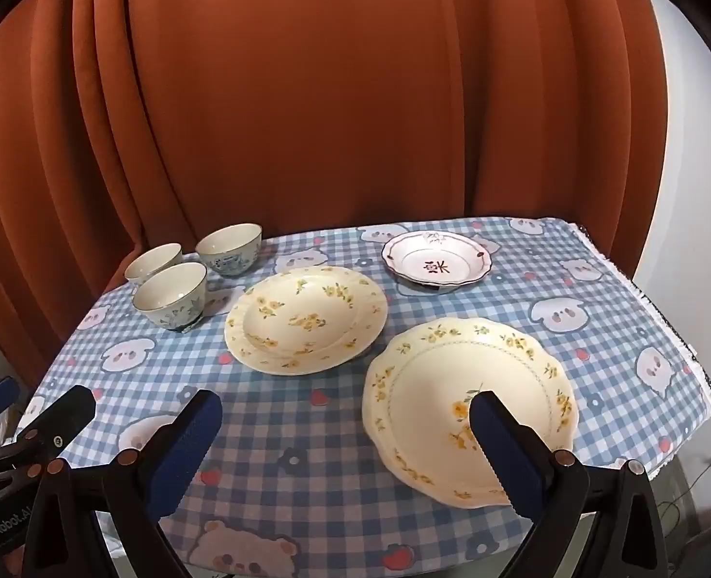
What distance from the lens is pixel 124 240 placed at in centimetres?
60.4

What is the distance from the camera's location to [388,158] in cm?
54.3

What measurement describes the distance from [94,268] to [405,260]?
742 millimetres

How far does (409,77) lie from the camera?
0.439 m

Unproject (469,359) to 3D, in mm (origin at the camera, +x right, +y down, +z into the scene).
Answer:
(126, 76, 305)

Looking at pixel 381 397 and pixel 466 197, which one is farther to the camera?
pixel 466 197

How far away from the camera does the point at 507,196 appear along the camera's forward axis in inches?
23.76

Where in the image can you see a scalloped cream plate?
(463, 403)

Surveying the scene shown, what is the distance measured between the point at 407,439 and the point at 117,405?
0.364 meters

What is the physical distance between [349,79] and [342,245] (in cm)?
32.5

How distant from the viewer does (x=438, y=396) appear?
0.907ft

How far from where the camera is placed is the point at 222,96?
0.427 metres

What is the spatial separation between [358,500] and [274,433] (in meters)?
0.107

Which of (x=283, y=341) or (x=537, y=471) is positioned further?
(x=283, y=341)

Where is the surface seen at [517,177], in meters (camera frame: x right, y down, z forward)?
(0.371, -0.259, 0.576)

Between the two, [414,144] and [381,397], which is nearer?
[381,397]

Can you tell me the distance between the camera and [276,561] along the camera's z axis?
15.5cm

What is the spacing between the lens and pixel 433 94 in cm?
45.6
